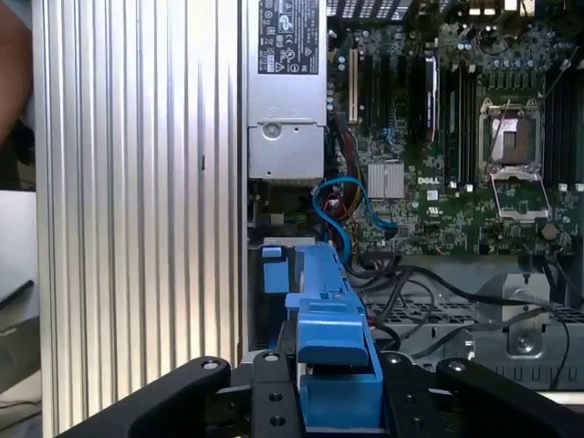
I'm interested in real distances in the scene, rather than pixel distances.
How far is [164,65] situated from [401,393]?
484 millimetres

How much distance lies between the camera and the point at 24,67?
0.555 m

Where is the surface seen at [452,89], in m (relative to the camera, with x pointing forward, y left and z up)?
(0.428, -0.192, 0.160)

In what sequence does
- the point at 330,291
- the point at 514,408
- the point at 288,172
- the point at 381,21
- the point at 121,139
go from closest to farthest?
1. the point at 514,408
2. the point at 330,291
3. the point at 288,172
4. the point at 381,21
5. the point at 121,139

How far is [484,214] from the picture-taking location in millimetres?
449

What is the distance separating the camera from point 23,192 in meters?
0.563

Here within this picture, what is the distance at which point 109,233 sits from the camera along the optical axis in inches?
18.52

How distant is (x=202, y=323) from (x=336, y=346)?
0.401m

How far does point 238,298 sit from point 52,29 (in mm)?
444

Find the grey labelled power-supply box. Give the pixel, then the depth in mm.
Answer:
(286, 91), 299 mm

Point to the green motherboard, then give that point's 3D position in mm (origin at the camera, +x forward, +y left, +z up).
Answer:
[456, 192], at (442, -203, 38)

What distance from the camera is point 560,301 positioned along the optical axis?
45.1 centimetres

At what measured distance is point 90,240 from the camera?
0.470m

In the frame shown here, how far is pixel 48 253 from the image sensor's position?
47.5 cm

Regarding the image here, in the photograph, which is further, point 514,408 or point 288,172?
point 288,172

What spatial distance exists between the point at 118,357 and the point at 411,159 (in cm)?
45.7

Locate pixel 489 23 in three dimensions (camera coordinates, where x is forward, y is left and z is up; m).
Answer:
(0.430, -0.239, 0.242)

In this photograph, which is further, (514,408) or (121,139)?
(121,139)

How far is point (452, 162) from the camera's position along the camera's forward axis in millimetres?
430
